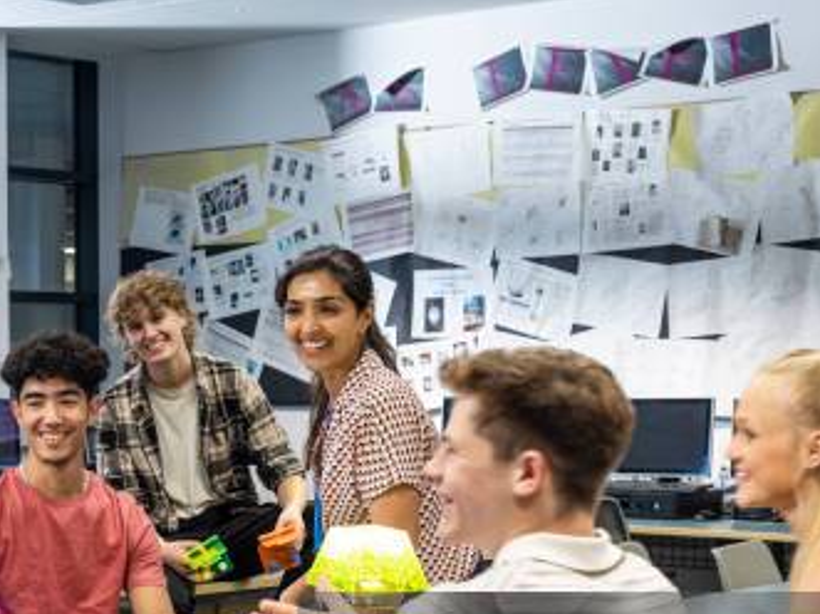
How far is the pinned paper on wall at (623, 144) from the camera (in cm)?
716.0
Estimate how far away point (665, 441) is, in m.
6.781
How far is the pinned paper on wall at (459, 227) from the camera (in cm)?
767.6
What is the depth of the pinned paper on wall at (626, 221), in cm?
721.1
